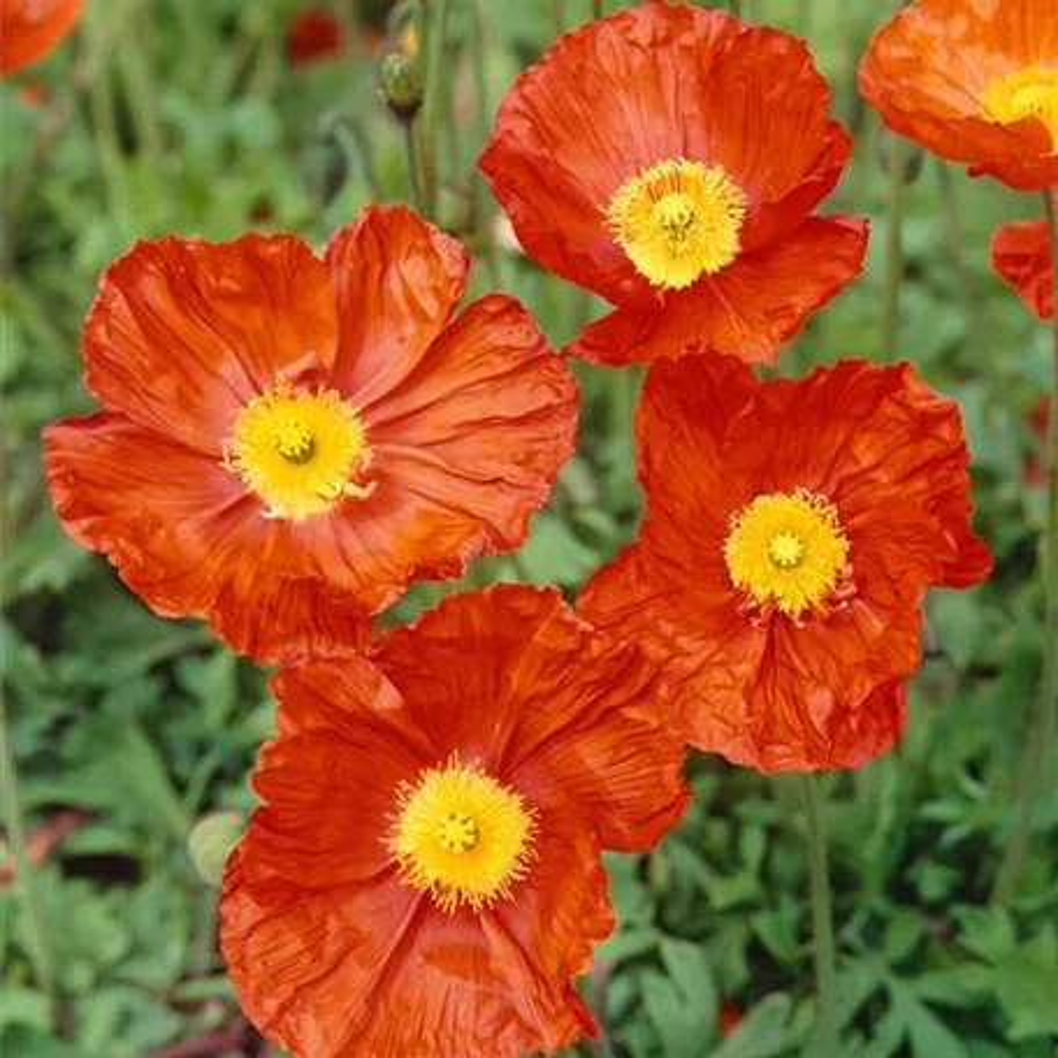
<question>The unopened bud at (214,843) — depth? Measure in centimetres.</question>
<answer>approximately 50.8 centimetres</answer>
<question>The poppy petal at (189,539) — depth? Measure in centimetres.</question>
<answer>approximately 47.6 centimetres</answer>
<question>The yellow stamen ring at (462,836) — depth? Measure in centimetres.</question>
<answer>approximately 45.2 centimetres</answer>
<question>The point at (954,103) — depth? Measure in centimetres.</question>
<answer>approximately 47.3 centimetres</answer>
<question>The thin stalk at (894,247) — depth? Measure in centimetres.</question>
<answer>approximately 53.9 centimetres</answer>
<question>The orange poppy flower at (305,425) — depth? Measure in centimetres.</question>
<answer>approximately 48.5 centimetres</answer>
